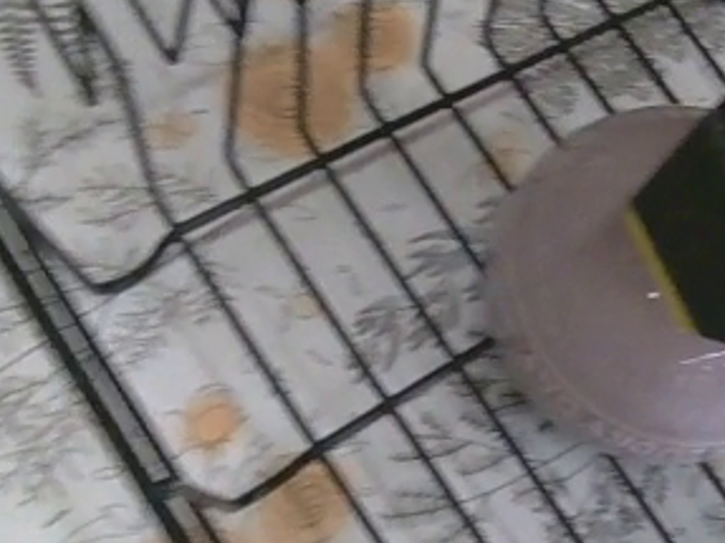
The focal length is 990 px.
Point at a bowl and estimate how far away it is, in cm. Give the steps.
Pixel: (569, 329)
Opposite edges: (563, 145), (697, 455)
Apparent size = √((697 - 563)² + (455 - 145)²) = 338 px
Actual size ≈ 10.0 cm
Distance = focal length · actual size / apparent size = 990 · 10.0 / 338 = 29.3 cm
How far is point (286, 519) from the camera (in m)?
0.305
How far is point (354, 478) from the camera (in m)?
0.314
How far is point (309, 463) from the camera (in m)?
0.309
